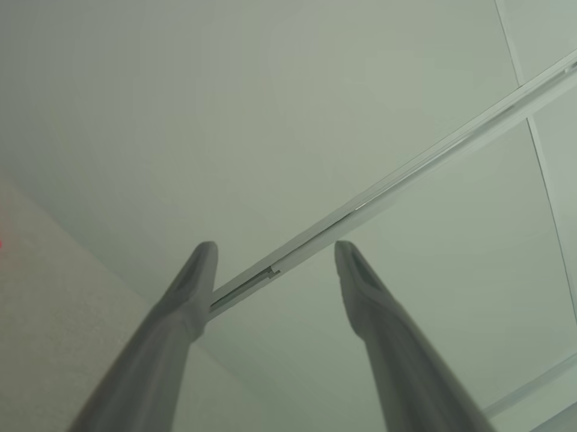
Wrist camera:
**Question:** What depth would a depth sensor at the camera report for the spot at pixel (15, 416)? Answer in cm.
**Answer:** 19.1 centimeters

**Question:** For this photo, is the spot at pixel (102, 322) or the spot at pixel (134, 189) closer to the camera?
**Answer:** the spot at pixel (102, 322)

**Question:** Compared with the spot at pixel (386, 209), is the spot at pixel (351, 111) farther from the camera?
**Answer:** no

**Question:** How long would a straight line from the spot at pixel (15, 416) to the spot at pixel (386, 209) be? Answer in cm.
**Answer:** 71.6 centimeters

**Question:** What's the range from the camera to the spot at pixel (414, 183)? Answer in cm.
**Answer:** 72.0 centimeters

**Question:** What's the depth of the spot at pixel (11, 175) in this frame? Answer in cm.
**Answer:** 54.1 centimeters

